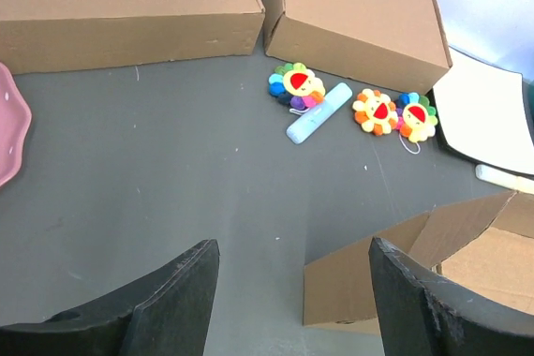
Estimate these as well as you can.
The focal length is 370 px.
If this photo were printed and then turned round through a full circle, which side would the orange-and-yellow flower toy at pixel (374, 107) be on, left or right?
right
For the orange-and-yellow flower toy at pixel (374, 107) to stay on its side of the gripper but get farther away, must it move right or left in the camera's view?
right
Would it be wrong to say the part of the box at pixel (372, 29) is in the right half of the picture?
no
